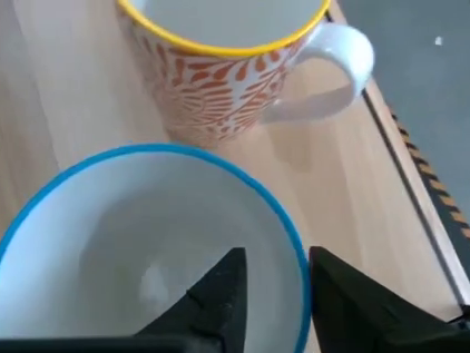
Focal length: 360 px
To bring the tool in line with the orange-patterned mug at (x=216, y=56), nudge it left.
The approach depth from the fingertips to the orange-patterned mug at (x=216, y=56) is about 3.0 cm.
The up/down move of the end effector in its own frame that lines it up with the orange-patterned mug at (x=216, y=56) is 5.9 cm up.
